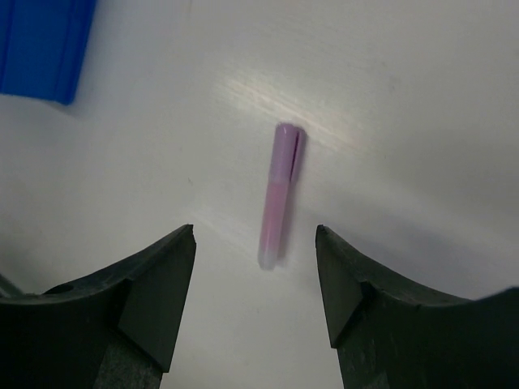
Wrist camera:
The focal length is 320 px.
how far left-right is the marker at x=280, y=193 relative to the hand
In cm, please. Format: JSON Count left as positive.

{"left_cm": -1.6}

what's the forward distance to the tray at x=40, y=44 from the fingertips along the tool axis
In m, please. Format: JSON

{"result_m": 0.189}

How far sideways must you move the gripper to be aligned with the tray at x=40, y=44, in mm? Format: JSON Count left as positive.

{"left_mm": 190}

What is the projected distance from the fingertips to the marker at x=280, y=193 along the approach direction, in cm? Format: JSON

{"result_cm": 7.8}

